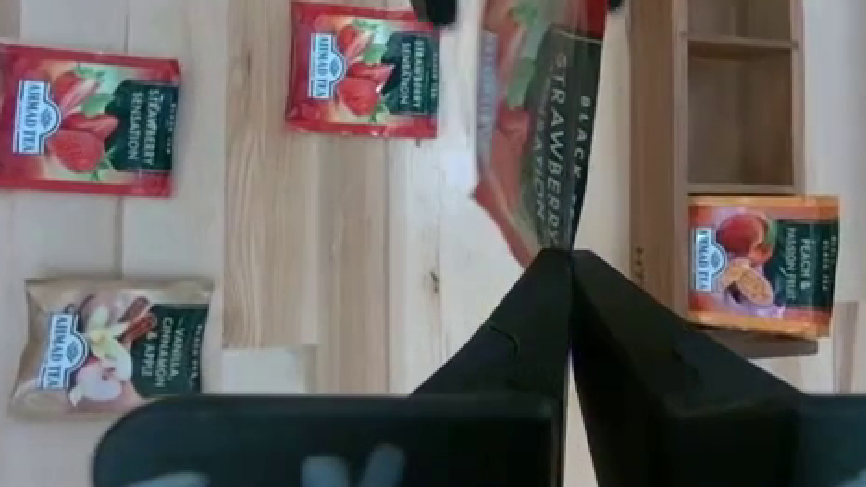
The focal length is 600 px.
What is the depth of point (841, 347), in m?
0.378
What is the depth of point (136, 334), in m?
0.271
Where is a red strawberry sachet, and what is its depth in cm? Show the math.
Position in the image: (86, 106)
Endpoints: (76, 192), (87, 53)
Size in the image = sqrt((87 - 76)**2 + (192 - 53)**2) = 139 px
Real size ~ 6.4 cm
Depth = focal length * real size / size in the image = 600 * 6.4 / 139 = 27.6 cm
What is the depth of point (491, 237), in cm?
32.2
